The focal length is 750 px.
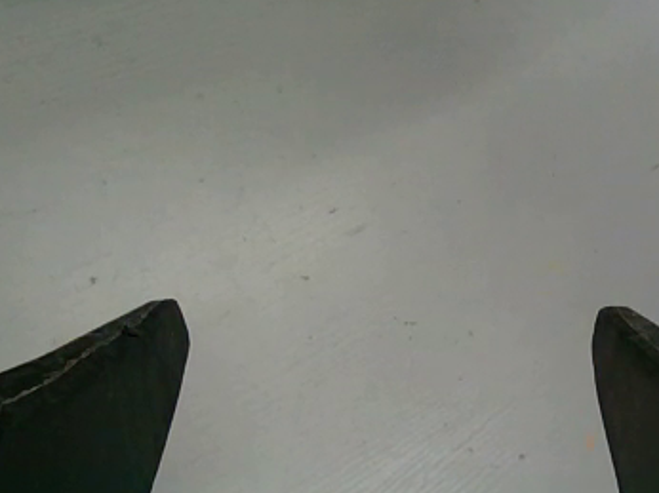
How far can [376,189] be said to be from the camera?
1.270 feet

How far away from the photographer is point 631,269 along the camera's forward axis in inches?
16.38

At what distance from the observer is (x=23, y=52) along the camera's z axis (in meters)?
0.359

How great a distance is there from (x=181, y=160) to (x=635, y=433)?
283 mm

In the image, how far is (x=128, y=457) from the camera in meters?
0.128

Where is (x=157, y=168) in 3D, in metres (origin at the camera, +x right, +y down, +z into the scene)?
(-0.079, -0.037, 0.359)

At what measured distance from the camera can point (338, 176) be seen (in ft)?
1.258

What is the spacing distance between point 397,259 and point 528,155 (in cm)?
10.7

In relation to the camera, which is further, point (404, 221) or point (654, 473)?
point (404, 221)

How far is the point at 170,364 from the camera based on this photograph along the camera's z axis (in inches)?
5.85

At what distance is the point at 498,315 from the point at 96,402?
29.7 cm

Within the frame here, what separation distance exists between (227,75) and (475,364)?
0.629 ft

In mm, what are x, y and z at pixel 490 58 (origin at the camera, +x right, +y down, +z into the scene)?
(95, -111, 430)

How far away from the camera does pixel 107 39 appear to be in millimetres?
371

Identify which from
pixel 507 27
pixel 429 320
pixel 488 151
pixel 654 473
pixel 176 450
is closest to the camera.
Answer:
pixel 654 473

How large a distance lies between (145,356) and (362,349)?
9.17 inches

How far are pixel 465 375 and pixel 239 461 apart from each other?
117 mm

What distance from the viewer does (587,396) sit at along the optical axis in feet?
1.265

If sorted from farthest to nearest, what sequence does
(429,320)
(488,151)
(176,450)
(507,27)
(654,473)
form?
(507,27) > (488,151) > (429,320) > (176,450) > (654,473)

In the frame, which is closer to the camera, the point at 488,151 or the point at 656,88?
the point at 488,151

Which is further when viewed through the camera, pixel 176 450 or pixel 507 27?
pixel 507 27

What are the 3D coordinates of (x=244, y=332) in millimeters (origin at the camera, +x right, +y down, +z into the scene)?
(-38, 39, 349)

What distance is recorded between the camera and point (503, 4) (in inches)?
17.50
